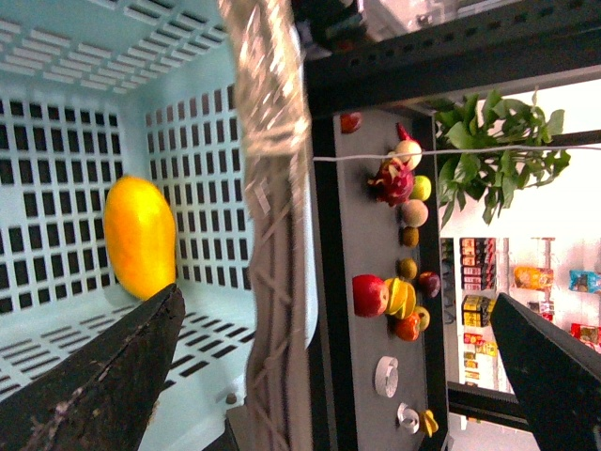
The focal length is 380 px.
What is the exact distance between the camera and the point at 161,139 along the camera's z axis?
0.372 metres

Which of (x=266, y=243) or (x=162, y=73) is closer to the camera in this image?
(x=266, y=243)

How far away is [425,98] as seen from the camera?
0.540 m

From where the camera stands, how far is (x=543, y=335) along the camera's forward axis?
0.267ft

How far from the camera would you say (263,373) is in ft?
0.298

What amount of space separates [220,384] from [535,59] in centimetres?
48.7

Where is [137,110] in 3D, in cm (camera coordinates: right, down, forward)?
(-16.4, -12.1, 37.6)

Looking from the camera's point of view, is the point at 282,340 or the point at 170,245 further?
the point at 170,245

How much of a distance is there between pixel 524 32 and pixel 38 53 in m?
0.474

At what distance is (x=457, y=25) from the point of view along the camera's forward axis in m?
0.451

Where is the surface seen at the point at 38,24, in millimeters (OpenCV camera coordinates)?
(-167, -131, 237)

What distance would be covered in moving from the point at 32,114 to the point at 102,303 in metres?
0.173

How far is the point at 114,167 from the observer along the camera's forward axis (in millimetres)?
366

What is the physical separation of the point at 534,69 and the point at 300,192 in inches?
19.33

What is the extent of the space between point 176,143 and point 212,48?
98 millimetres

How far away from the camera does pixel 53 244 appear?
32.0cm

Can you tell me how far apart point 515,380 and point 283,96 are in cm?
8.8

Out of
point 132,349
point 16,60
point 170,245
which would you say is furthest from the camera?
point 170,245

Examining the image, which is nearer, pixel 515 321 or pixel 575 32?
pixel 515 321

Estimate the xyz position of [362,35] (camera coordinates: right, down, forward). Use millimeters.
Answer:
(93, -290, 554)

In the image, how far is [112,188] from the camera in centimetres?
34.3

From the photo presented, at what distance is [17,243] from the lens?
29.8 cm

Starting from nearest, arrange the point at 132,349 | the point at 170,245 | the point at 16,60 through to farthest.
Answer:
the point at 132,349
the point at 16,60
the point at 170,245
